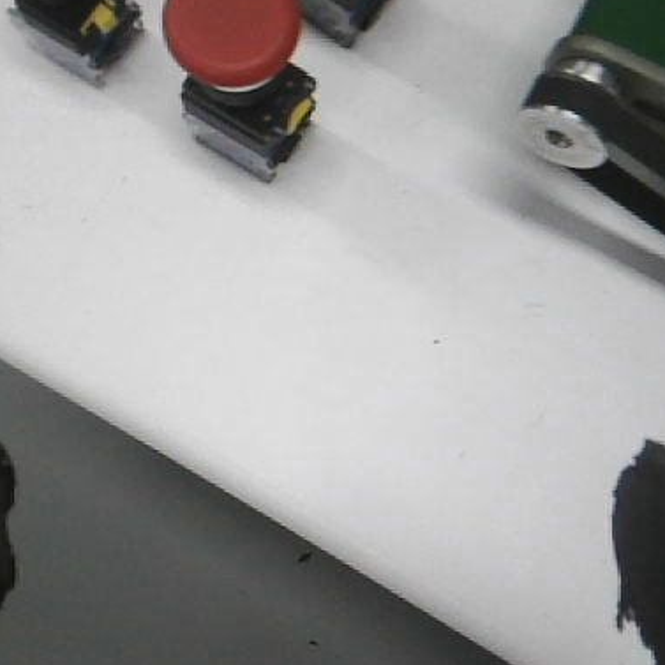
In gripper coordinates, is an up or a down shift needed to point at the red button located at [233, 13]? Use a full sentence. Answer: To aim directly at the red button located at [233, 13], the end effector must shift, in its own frame, up.
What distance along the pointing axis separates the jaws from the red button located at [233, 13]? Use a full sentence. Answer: The fingertips would come level with the red button located at [233, 13] after a forward move of 15.6 centimeters.
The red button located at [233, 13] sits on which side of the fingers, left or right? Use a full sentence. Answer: Compared with the jaws, the red button located at [233, 13] is off to the left.
